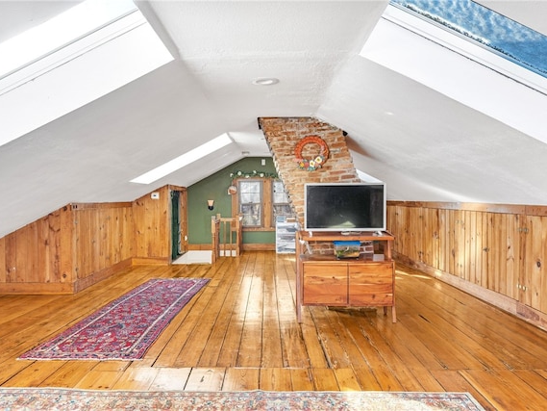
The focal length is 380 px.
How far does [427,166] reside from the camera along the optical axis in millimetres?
4129

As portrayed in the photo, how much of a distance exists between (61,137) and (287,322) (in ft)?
8.60

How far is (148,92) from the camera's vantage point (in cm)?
283

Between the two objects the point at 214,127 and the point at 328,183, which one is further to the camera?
the point at 214,127

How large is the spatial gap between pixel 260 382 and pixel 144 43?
7.68 feet

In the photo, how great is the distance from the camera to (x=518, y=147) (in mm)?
2528

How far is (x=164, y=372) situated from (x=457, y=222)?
4280 mm

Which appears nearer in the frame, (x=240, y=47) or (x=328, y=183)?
(x=240, y=47)

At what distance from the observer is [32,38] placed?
2058 mm

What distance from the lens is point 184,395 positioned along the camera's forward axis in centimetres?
237

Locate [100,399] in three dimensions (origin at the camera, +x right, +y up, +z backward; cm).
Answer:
(-107, -120, -229)

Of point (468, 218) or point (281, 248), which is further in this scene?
point (281, 248)

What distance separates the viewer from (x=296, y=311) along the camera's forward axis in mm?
4071

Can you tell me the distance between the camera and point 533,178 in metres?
2.93

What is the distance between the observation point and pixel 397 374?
2.66m

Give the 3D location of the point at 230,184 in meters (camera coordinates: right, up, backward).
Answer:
(-1.07, 0.52, -9.21)

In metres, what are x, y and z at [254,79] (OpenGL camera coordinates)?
(-0.16, 1.02, -3.05)

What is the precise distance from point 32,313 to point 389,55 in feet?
14.2

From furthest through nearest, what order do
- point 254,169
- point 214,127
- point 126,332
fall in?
point 254,169
point 214,127
point 126,332

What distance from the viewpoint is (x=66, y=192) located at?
4.35 meters

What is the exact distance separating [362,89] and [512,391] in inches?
92.5

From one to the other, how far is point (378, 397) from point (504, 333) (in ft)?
6.02

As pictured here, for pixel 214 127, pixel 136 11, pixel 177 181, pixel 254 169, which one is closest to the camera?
pixel 136 11
